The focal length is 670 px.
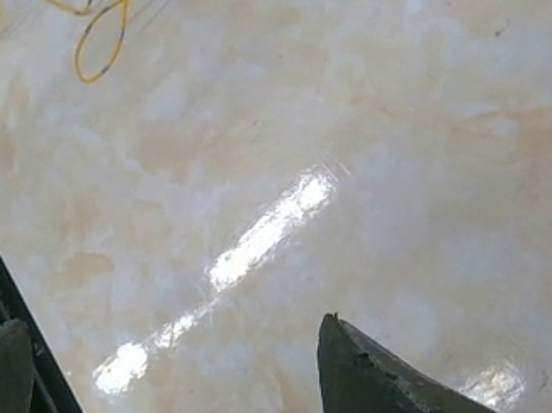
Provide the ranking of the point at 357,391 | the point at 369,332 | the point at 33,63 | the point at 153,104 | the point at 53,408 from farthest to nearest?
the point at 33,63 > the point at 153,104 > the point at 53,408 > the point at 369,332 > the point at 357,391

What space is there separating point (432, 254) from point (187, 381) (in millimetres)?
90

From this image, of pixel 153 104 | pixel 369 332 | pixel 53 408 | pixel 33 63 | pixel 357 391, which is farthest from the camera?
pixel 33 63

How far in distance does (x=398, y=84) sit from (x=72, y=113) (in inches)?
5.42

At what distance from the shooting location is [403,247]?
21.3 centimetres

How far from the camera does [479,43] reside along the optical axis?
8.96 inches

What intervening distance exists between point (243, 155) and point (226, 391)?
3.32 inches

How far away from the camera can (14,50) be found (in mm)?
309

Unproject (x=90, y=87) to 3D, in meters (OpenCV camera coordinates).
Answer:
(-0.080, -0.051, 0.283)

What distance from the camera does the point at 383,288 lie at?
21.1 centimetres

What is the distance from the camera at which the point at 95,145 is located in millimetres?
271

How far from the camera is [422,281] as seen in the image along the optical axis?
208mm

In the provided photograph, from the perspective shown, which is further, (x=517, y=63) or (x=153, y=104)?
(x=153, y=104)

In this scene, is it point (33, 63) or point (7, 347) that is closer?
point (7, 347)

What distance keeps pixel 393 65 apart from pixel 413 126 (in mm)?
25

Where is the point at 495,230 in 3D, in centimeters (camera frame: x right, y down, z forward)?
(6.4, 0.7, 20.6)

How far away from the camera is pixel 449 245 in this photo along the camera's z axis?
209mm

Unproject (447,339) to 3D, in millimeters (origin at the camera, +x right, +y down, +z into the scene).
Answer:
(50, 39, 200)

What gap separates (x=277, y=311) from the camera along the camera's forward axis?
220mm

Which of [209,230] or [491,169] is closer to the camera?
[491,169]

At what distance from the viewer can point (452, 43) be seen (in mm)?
231

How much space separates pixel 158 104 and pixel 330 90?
0.231 ft

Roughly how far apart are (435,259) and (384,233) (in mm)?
18
